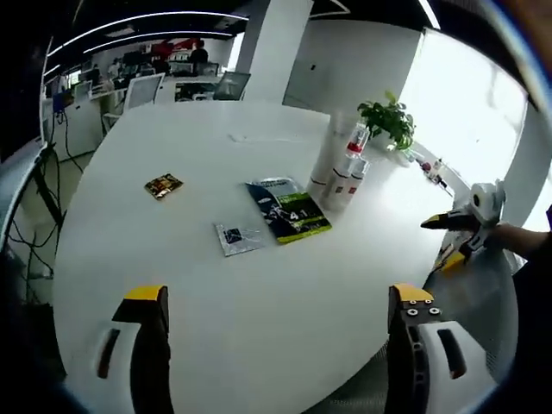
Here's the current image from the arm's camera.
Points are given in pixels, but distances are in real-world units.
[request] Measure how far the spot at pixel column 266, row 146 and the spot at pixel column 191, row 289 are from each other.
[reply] roughly 43.4 centimeters
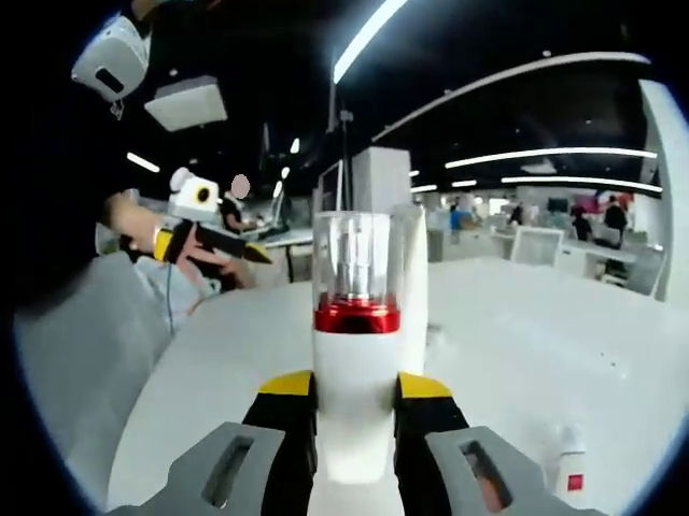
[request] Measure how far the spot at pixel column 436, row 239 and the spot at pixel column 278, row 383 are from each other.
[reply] roughly 381.7 centimeters
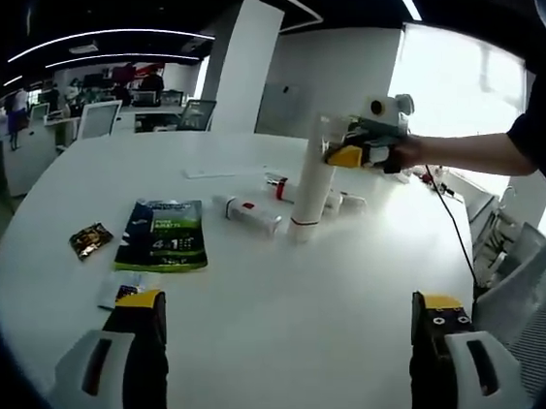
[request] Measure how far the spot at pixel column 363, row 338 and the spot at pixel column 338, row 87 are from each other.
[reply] roughly 305.3 centimeters
